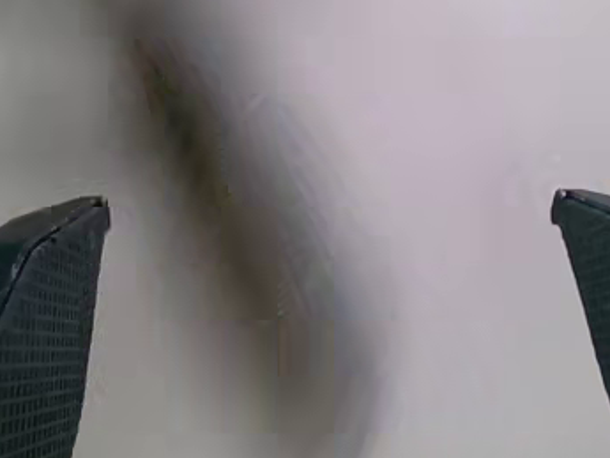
(1) Is it the case that the spot at pixel [98, 221] lies farther from the camera than the spot at pixel [55, 250]?
A) Yes B) No
Solution: A) Yes
(2) Check whether the distance from the camera to the spot at pixel [0, 435] exceeds 20 cm.
A) No B) Yes
Solution: A) No
(3) What's the z-distance of the spot at pixel [62, 244] from the camera?
A) 4.0 cm B) 1.9 cm C) 0.9 cm D) 8.4 cm
Solution: D) 8.4 cm
